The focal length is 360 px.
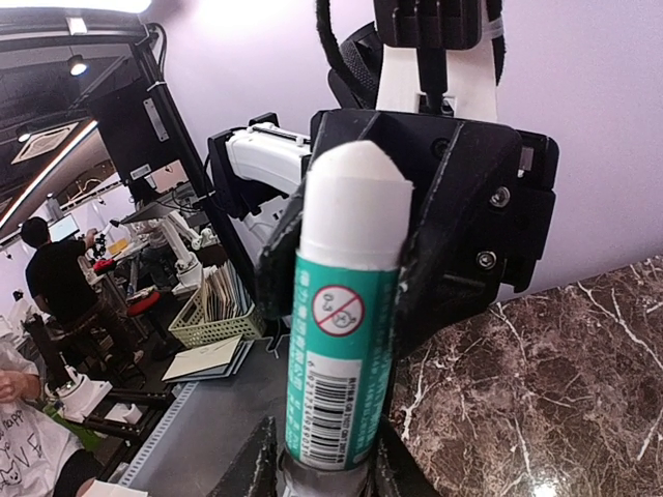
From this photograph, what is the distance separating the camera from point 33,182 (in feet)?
10.522

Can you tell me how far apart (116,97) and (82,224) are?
10.345ft

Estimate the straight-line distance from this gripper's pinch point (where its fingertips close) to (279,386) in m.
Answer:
0.586

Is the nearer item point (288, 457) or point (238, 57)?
point (288, 457)

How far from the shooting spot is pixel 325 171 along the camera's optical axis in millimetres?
64

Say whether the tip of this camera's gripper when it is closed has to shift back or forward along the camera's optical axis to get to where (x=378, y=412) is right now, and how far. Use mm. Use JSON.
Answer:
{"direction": "back", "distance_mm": 19}

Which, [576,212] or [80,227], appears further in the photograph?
[80,227]

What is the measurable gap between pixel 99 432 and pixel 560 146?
1150 millimetres

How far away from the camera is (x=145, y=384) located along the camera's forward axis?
7.547 feet

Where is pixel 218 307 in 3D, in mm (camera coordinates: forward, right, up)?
(859, -260, -145)

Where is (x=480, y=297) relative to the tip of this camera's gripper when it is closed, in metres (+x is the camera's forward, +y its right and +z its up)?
(0.016, 0.052, 0.036)

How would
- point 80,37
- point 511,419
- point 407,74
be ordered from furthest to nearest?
1. point 80,37
2. point 511,419
3. point 407,74

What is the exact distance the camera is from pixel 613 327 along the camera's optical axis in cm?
40.4

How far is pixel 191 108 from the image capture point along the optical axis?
624 mm

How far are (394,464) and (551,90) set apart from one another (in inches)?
24.10

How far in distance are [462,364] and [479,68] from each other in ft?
1.608

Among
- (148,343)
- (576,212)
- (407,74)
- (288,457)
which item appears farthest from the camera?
(148,343)

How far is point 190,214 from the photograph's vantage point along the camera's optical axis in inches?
35.70

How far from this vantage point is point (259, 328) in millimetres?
810

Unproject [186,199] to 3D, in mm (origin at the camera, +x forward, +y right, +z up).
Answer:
(907, -363, 135)

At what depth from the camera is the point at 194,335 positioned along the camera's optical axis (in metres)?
0.878

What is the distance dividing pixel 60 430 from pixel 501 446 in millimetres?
990

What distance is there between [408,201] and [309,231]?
0.065 feet

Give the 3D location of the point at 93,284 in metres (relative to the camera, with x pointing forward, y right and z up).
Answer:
(2.539, -1.902, -0.292)

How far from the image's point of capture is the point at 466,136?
9.6 centimetres

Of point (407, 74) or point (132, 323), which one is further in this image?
point (132, 323)

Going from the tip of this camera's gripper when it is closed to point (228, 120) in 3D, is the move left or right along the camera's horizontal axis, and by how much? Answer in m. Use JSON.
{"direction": "left", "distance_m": 0.175}
